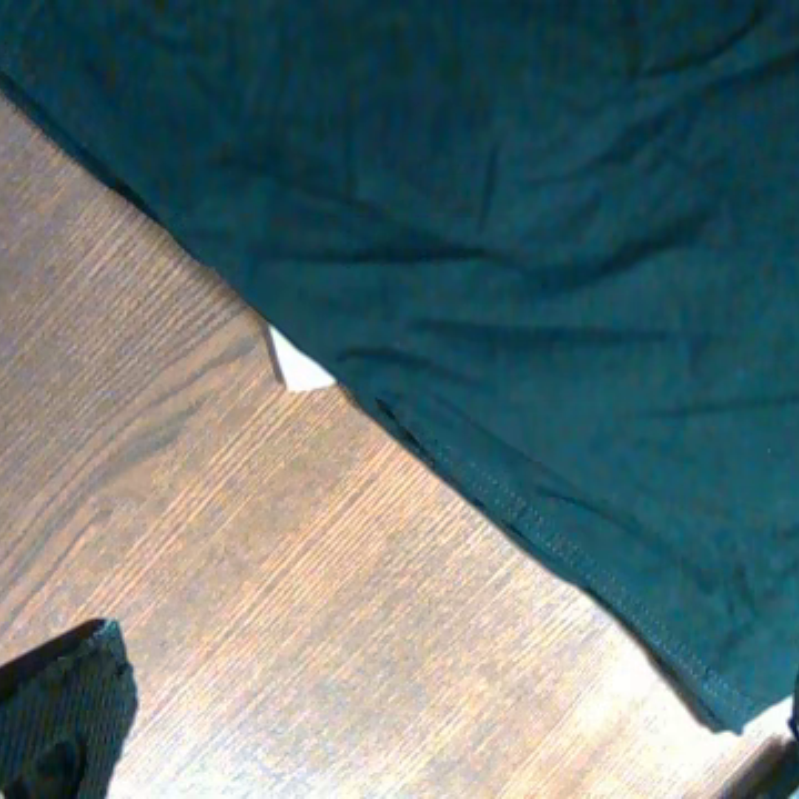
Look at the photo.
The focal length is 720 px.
how far ahead of the gripper tips is the black garment @ (720, 258) along its axis
(A) 69 mm
(B) 37 mm
(C) 232 mm
(D) 126 mm
(C)
Is the black garment @ (720, 258) on the gripper's right or left side?
(A) right
(B) left
(A)
